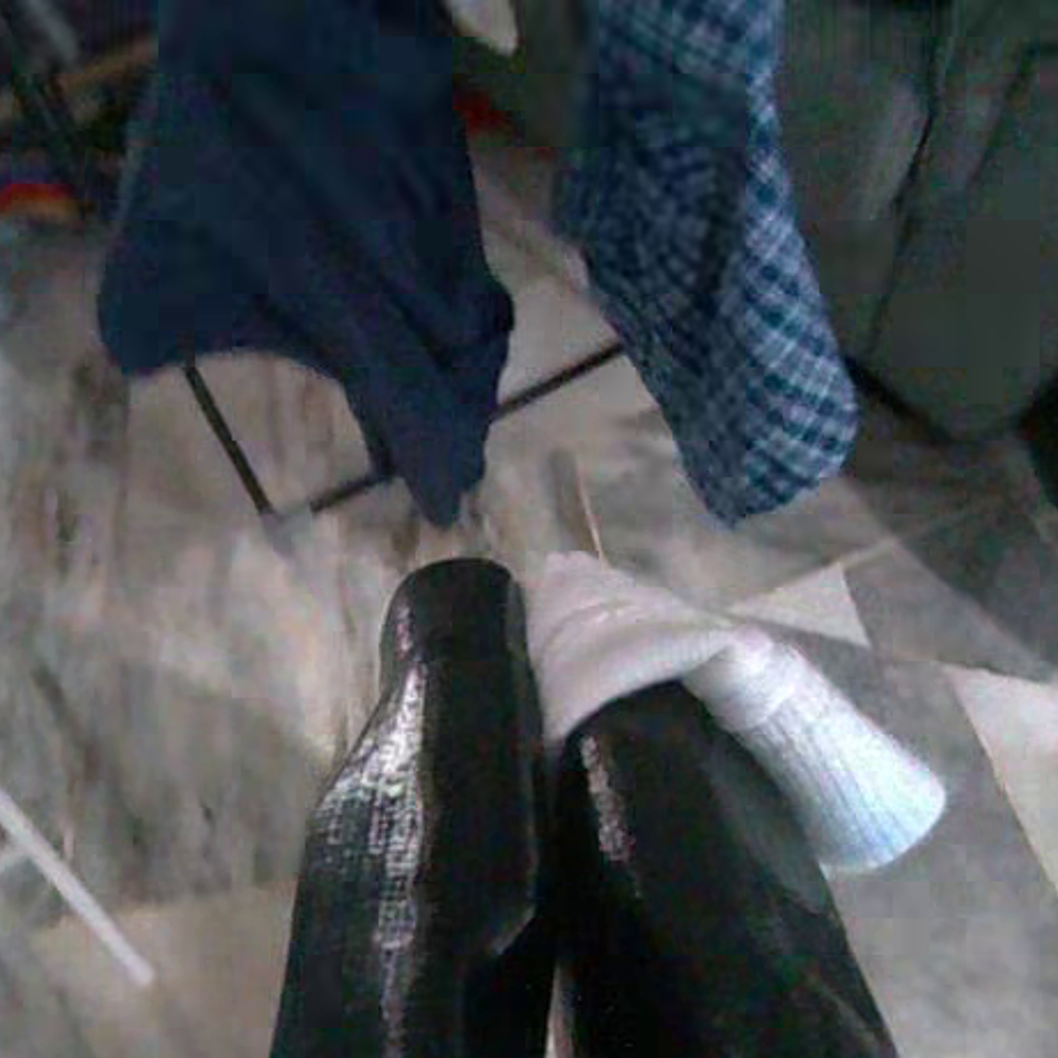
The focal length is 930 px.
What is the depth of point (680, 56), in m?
0.411
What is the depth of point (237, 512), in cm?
104.8
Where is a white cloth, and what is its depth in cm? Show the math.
Position in the image: (730, 701)
Opposite edges: (528, 631), (941, 817)
Size in pixels = √((941 - 528)² + (817 - 631)²) = 453 px
Actual size ≈ 3.5 cm
Depth = focal length × actual size / size in pixels = 930 × 3.5 / 453 = 7.2 cm
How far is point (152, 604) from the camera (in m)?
0.995
